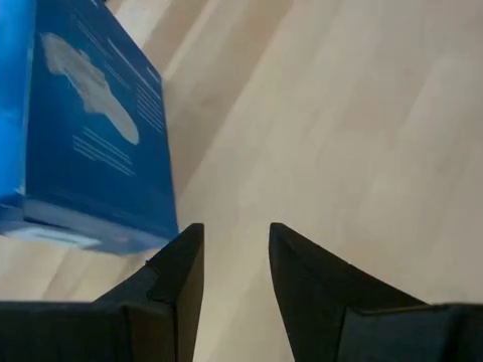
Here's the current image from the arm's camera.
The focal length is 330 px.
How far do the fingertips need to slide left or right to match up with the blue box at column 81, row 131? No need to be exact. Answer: left 8 cm
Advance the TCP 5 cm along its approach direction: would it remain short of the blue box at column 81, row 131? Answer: yep
